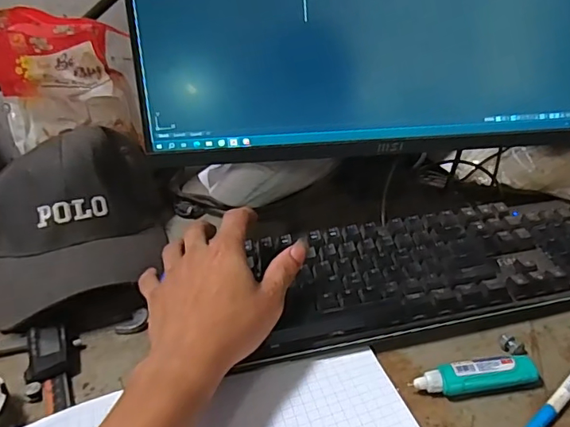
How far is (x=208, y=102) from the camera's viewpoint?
0.48 metres

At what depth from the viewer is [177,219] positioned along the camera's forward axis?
0.62m

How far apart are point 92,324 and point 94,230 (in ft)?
0.29

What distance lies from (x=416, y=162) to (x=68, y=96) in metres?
0.44

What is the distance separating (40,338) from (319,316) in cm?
23.1

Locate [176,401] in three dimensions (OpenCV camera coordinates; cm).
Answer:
(-5.9, 10.5, 29.7)

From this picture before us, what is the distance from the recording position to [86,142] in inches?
20.94

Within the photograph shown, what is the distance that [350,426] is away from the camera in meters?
0.34

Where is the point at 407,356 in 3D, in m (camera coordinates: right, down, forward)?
(0.100, 0.114, 0.390)

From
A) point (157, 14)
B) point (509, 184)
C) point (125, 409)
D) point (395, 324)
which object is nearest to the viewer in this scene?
point (125, 409)

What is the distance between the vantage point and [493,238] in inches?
17.94

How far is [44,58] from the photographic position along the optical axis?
1.891 feet

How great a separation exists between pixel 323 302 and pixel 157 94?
0.838 ft

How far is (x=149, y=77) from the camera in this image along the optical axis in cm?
47.3

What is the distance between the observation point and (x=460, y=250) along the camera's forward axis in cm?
44.6

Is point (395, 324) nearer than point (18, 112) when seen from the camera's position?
Yes

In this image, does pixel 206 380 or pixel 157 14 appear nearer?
pixel 206 380

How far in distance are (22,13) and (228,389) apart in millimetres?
507

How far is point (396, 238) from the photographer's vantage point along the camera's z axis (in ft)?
1.53

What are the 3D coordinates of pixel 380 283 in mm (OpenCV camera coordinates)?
(85, 60, 424)

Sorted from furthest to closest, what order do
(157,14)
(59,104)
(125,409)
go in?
(59,104)
(157,14)
(125,409)

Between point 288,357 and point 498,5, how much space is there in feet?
1.29

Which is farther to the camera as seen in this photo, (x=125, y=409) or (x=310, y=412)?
(x=310, y=412)
